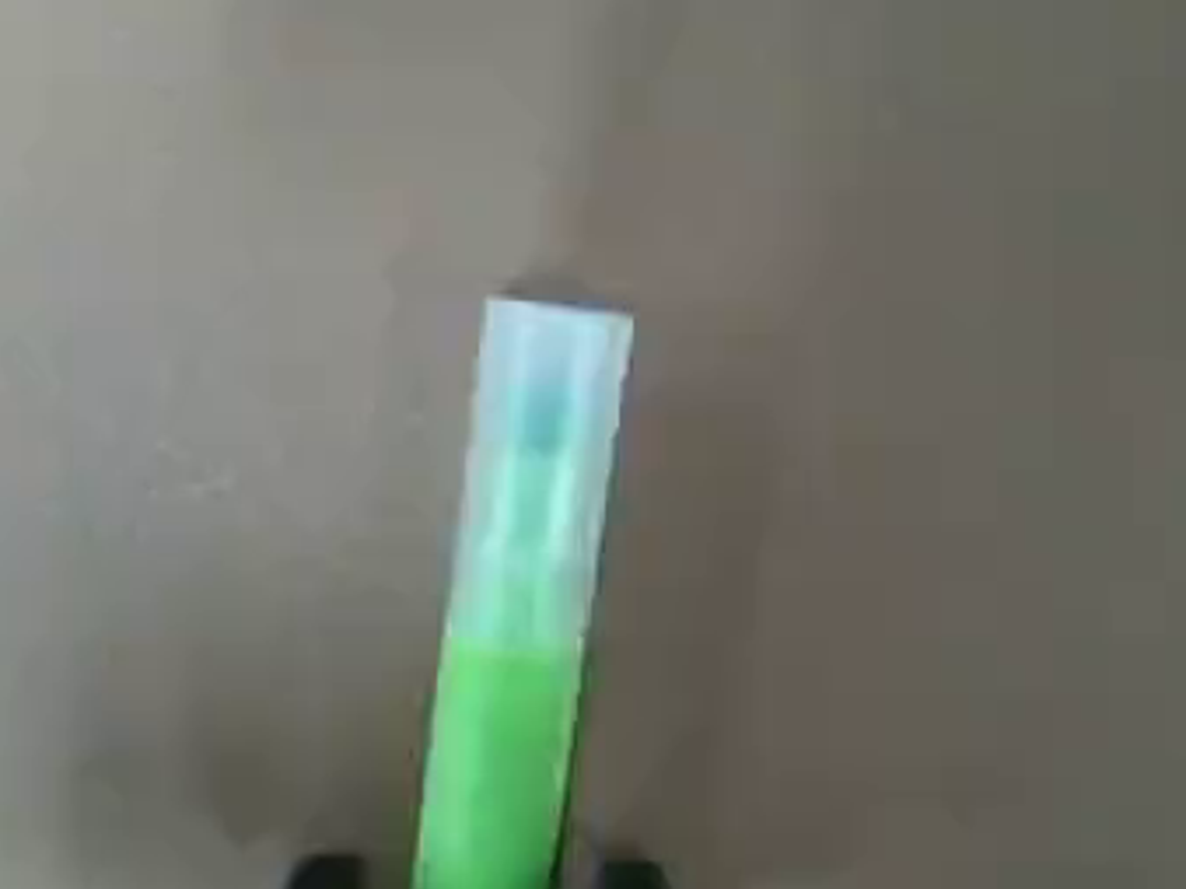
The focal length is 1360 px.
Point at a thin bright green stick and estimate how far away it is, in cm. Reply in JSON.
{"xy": [498, 750], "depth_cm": 14.3}
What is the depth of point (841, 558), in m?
0.14
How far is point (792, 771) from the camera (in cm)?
14.8
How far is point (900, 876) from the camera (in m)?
0.15
